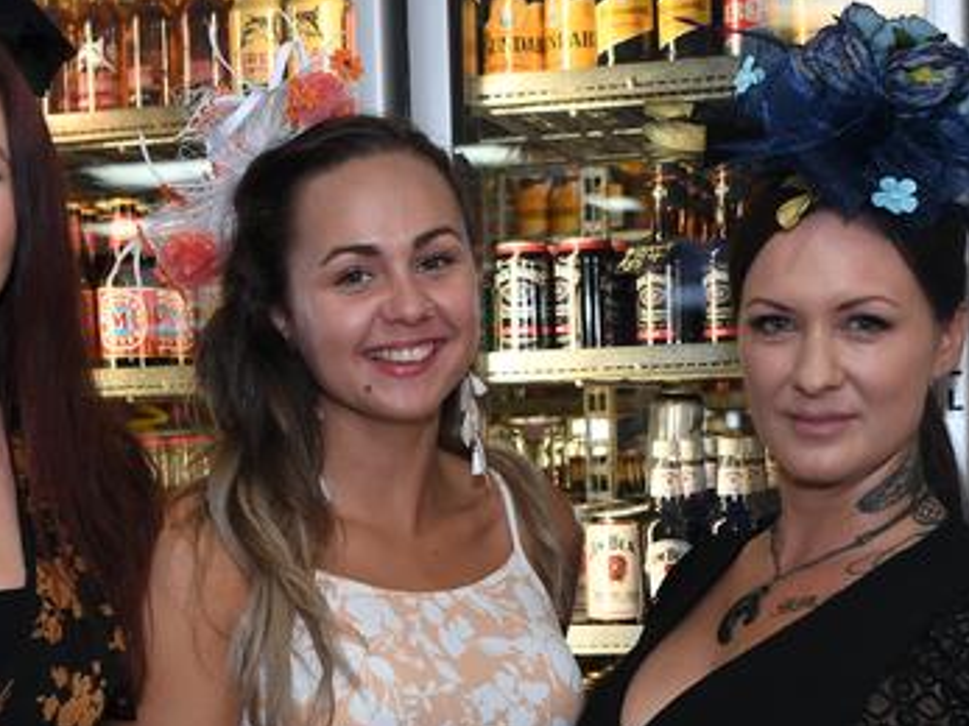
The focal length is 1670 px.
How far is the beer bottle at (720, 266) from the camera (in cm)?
284.8
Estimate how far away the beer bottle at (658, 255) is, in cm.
287.9
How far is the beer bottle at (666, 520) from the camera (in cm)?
294.9
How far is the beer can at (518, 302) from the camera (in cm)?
293.2
